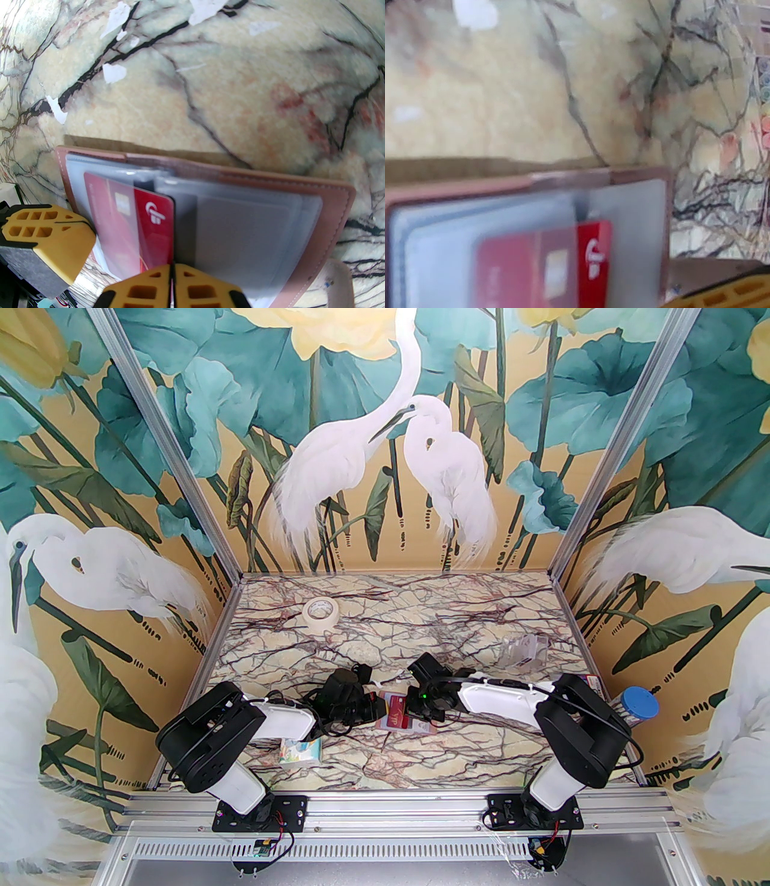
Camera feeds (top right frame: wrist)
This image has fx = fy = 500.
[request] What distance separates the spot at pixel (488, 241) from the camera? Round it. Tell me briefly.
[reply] The camera is 4 inches from the spot at pixel (488, 241).
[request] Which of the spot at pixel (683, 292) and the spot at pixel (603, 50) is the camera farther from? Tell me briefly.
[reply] The more distant is the spot at pixel (683, 292).
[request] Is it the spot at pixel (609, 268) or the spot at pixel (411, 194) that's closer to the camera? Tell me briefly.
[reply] Should be the spot at pixel (411, 194).
